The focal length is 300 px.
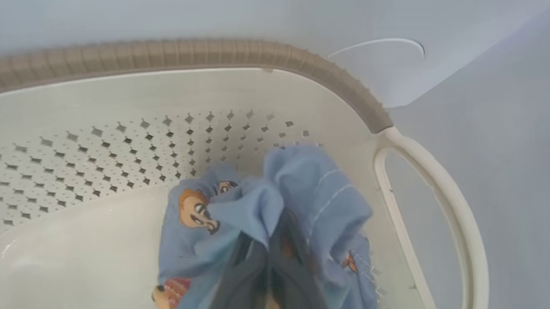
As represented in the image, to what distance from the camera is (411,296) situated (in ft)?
0.43

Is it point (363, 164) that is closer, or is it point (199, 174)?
point (363, 164)

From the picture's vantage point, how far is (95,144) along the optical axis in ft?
0.48

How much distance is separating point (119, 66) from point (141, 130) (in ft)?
0.14

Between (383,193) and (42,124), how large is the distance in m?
0.15

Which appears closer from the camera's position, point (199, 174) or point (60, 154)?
point (60, 154)

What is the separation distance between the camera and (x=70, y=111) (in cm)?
12.4

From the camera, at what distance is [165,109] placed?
14.2cm

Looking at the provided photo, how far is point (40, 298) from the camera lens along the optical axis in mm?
189

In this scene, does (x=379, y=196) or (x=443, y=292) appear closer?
(x=379, y=196)

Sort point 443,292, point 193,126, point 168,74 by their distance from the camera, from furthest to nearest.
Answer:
point 443,292 → point 193,126 → point 168,74

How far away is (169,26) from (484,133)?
1.316ft

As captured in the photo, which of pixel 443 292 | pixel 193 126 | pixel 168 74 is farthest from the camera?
pixel 443 292

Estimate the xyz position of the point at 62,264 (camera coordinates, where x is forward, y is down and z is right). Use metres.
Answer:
(0.196, 0.074, -0.142)

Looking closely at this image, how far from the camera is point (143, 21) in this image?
0.10 m

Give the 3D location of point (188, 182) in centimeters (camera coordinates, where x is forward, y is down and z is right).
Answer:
(18.2, 1.8, -5.2)

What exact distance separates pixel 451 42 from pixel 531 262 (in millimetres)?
314

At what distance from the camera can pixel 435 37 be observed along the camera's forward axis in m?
0.16

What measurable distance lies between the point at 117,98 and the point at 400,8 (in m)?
0.13

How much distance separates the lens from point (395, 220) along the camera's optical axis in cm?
13.7

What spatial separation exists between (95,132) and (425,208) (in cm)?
30.5

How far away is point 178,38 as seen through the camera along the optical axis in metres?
0.12

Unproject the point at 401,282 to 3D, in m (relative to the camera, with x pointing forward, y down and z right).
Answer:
(0.134, 0.059, 0.057)
